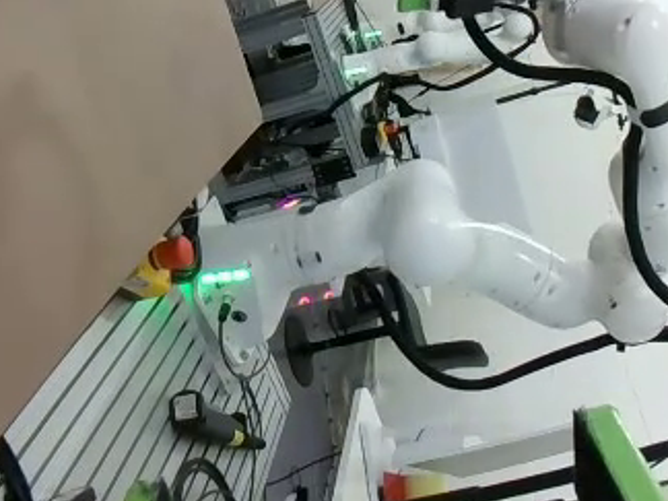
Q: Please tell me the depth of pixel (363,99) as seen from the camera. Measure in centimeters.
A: 287.7 centimeters
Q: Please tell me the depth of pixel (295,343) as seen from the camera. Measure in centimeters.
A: 369.4 centimeters
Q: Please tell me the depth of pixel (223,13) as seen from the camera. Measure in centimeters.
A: 109.0 centimeters
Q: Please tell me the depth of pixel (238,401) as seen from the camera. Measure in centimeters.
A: 110.7 centimeters
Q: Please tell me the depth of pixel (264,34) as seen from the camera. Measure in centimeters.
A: 294.6 centimeters
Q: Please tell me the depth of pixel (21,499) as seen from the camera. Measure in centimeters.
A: 60.5 centimeters
